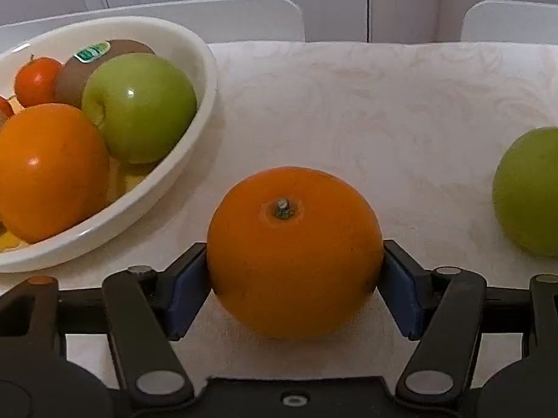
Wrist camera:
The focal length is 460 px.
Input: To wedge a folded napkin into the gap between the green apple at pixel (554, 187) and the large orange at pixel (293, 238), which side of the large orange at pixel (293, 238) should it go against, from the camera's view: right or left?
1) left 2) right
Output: 2
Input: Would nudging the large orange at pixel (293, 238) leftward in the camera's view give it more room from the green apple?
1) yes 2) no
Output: 1
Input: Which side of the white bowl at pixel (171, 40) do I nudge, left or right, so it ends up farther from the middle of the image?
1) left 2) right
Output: 2
